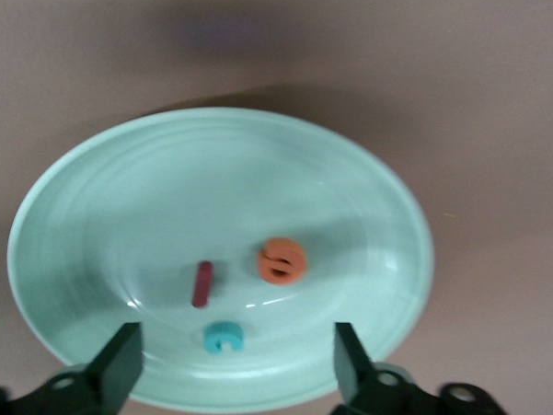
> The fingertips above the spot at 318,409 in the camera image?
Yes.
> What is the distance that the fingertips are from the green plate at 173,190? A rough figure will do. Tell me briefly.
The gap between the jaw tips and the green plate at 173,190 is about 7 centimetres.
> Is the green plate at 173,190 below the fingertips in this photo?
No.
